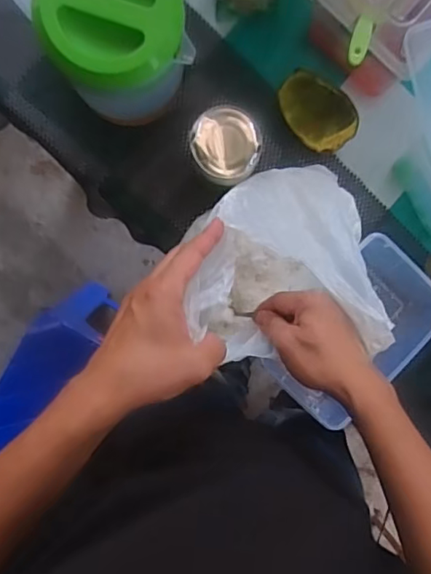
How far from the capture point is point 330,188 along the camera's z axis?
0.60 meters

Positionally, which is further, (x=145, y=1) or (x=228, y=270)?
(x=145, y=1)

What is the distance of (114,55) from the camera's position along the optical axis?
0.53m

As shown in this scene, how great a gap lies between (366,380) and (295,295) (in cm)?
10.3

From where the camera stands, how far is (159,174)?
67.5 centimetres

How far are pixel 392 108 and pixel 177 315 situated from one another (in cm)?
43.4

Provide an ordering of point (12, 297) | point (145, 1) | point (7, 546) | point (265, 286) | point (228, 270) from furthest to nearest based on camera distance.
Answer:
point (12, 297), point (265, 286), point (145, 1), point (228, 270), point (7, 546)

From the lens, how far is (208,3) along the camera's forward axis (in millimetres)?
672

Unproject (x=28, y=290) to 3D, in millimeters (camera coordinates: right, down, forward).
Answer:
(-444, 12, 1332)

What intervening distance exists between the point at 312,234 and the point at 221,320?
0.13m

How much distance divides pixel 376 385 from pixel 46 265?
105.2 cm

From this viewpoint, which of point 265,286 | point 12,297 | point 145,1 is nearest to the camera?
point 145,1

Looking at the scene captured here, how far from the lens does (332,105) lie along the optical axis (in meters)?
0.65

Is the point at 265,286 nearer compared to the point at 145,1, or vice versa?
the point at 145,1

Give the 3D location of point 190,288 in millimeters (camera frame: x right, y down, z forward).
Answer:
(-19, 2, 429)

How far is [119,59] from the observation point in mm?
532

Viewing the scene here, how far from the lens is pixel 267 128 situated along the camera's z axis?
0.67 meters

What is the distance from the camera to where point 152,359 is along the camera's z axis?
14.58 inches

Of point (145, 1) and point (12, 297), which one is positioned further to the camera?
point (12, 297)

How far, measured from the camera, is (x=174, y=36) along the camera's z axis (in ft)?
1.77

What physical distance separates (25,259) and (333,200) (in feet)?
3.12

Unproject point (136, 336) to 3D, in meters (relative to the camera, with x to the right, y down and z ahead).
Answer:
(-0.054, 0.035, 0.379)

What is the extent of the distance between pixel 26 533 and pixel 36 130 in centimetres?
46.8
